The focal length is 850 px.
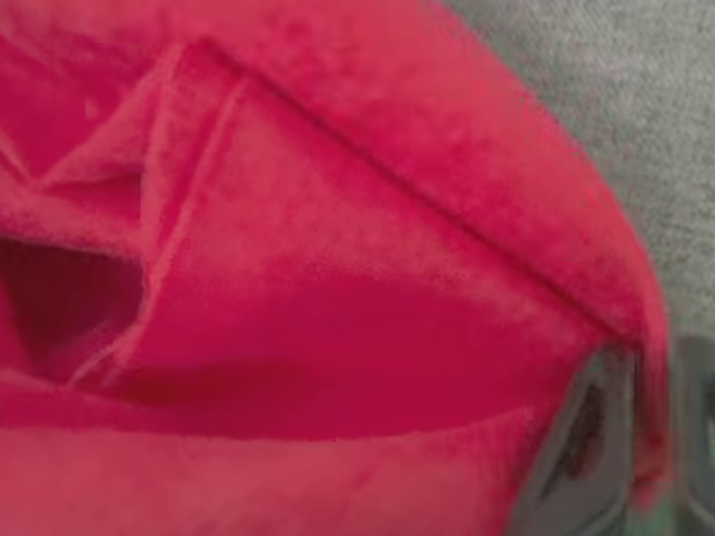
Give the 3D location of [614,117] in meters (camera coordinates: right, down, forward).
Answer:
(0.034, -0.021, 0.112)

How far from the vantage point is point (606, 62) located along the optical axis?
0.114 meters

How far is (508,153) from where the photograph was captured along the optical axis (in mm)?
95

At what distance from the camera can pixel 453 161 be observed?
9.7cm

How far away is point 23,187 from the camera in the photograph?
0.412 feet

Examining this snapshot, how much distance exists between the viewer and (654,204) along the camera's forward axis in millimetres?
107

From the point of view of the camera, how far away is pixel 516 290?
0.098 meters

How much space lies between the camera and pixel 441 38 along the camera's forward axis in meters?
0.099

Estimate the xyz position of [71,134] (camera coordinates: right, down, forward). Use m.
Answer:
(-0.033, -0.016, 0.120)

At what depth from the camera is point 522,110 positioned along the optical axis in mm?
96

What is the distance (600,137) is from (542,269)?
0.027 m

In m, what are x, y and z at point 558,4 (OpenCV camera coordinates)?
(0.028, -0.038, 0.120)

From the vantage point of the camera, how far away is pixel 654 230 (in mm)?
107
